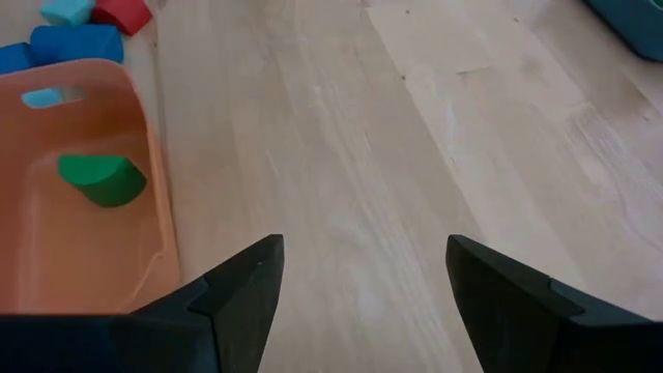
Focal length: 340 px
Sharing only one half of the picture, left or right, which half would mostly leave out the light blue block seen at <42, 98>?
right
To grab the light blue block seen at <42, 98>, should the gripper move toward the left or right side of the image?
left
